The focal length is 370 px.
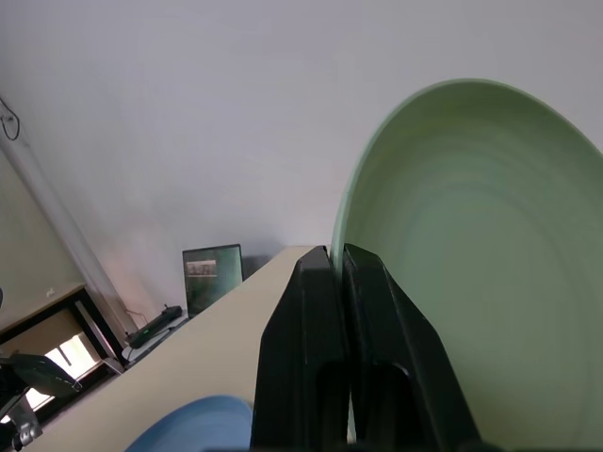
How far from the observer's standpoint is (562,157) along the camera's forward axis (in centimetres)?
16.4

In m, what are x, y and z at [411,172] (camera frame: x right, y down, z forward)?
(0.042, -0.020, 0.138)

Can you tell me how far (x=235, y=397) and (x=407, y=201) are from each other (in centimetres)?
36.7

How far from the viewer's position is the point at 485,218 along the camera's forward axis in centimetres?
15.8

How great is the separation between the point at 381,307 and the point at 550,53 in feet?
1.721

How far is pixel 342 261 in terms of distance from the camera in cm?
9.0

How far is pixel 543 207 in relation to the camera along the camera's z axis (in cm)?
16.9

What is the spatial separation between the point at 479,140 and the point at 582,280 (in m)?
0.084

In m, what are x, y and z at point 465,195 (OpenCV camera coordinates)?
(0.070, -0.013, 0.154)

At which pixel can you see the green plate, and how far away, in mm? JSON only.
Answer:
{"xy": [490, 273], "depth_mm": 153}

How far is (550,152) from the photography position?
16.3 centimetres

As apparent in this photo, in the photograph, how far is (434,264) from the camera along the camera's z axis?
140mm

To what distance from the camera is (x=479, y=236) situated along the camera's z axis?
15.5 centimetres

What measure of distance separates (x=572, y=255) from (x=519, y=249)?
0.099ft

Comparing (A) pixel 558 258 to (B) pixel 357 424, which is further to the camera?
(A) pixel 558 258

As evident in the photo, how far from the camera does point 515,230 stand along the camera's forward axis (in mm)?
164

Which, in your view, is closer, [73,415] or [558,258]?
[558,258]

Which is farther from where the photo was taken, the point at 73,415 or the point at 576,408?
the point at 73,415
